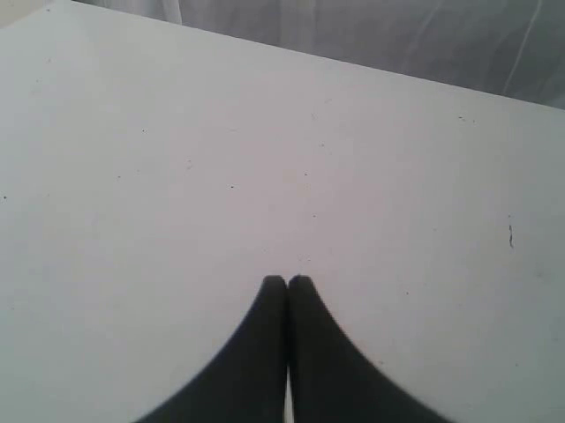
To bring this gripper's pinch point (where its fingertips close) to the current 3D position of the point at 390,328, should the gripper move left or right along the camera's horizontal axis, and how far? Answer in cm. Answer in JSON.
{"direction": "right", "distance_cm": 8.4}

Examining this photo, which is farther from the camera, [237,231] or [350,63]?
[350,63]

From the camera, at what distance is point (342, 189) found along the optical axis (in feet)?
1.506

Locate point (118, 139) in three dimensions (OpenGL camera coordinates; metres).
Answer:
(-0.186, 0.060, -0.498)

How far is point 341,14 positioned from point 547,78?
317 millimetres

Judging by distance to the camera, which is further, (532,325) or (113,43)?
(113,43)

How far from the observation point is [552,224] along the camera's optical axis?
0.439 meters

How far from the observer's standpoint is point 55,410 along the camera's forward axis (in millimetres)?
287

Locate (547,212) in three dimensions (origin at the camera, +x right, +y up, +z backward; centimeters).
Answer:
(27.3, -2.1, -45.0)

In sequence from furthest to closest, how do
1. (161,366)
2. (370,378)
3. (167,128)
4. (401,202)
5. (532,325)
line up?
(167,128) > (401,202) > (532,325) > (161,366) > (370,378)

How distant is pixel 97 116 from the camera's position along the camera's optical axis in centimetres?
52.7

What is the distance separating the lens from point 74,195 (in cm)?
43.0

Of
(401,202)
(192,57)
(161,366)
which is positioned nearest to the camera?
(161,366)

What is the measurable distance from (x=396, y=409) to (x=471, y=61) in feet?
2.271

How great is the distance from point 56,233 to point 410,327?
315 millimetres

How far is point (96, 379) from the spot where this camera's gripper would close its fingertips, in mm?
244

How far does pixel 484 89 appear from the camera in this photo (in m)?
0.679

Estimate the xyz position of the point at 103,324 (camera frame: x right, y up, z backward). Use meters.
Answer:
(-0.135, -0.101, -0.332)

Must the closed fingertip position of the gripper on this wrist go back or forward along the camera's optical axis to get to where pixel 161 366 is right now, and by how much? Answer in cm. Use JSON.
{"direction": "forward", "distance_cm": 19.2}

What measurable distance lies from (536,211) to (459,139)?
127mm

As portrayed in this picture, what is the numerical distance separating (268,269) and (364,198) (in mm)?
135

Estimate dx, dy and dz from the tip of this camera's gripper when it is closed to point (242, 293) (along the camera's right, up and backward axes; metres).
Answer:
(-0.034, -0.051, -0.239)

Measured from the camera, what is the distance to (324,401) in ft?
0.209

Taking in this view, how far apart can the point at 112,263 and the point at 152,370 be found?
0.106m

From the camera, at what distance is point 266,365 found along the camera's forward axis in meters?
0.075

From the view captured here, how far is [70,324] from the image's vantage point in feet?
1.084
